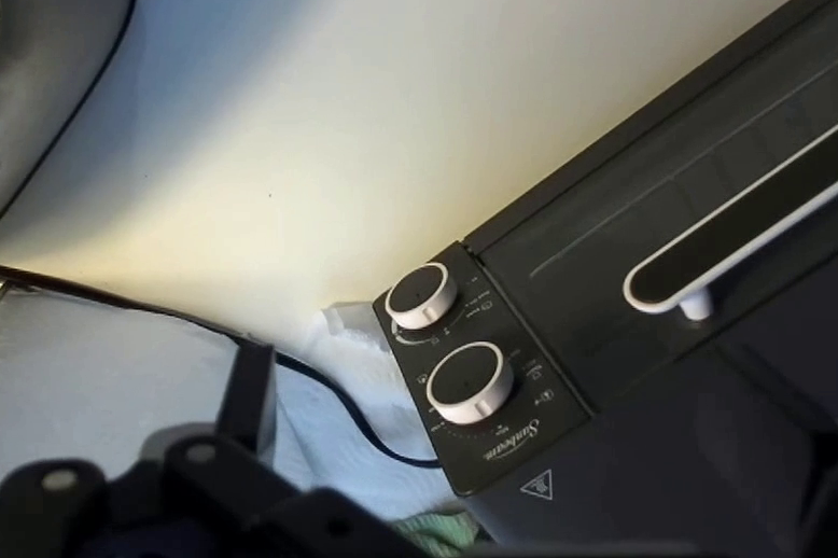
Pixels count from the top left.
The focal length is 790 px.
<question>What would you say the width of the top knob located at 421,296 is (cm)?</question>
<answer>4.1</answer>
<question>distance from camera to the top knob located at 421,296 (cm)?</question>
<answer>44.2</answer>
